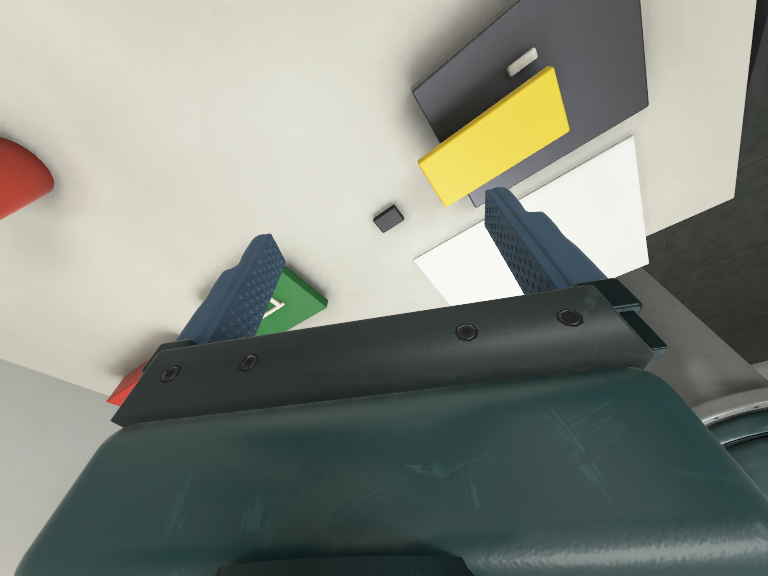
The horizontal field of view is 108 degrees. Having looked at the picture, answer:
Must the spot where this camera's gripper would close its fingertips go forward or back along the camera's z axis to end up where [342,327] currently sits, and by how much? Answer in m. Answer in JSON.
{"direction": "back", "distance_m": 0.081}

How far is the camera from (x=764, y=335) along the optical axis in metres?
1.751

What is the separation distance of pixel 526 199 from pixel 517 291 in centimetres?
14.9

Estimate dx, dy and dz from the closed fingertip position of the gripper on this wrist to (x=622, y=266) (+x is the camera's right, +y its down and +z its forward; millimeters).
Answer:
(335, 1, 242)

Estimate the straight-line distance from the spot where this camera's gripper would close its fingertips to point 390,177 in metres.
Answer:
0.184

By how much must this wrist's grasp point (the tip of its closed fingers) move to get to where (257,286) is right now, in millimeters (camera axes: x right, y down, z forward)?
(-54, 31, -21)

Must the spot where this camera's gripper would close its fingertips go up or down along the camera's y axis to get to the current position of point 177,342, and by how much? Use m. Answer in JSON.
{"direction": "down", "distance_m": 0.049}

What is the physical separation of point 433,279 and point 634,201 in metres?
0.249

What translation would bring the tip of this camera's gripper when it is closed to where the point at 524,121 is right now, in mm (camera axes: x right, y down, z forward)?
(111, -96, 66)

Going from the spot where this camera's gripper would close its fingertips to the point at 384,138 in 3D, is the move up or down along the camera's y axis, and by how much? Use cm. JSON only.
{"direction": "up", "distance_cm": 11.9}

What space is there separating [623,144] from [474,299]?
243 mm

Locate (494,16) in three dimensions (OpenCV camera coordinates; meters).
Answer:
(0.084, -0.207, 0.215)

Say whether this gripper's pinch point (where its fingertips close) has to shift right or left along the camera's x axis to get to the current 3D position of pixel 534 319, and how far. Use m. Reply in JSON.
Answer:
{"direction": "right", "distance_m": 0.035}

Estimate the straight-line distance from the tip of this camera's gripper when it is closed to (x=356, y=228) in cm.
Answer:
20.9

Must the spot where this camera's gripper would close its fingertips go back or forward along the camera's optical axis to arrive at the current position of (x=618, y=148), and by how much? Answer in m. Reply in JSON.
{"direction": "forward", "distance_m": 0.139}

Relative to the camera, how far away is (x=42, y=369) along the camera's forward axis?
55.7 cm

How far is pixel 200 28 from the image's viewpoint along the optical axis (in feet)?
0.746

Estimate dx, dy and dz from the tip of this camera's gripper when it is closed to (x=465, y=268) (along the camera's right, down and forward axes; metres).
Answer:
(0.117, 0.004, 0.242)

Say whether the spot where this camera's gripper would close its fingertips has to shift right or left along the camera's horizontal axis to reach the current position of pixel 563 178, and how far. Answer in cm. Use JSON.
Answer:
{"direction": "right", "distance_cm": 20.0}

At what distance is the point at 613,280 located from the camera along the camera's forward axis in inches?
3.01
